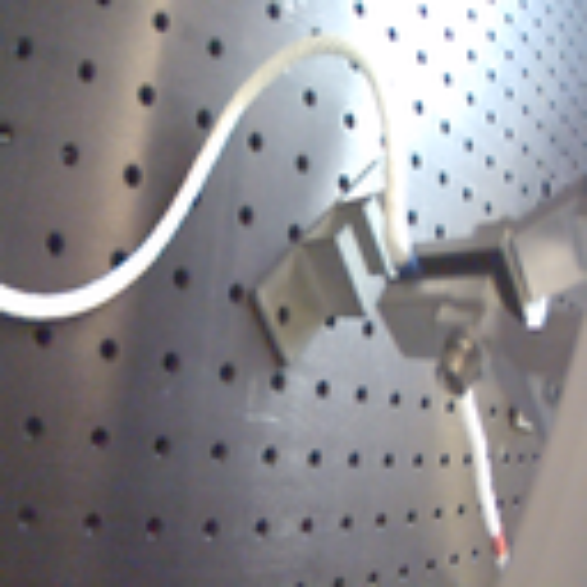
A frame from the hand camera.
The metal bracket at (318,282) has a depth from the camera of 0.212 m.
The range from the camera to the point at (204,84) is 0.186 m.
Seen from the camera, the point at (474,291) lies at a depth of 0.107 m.
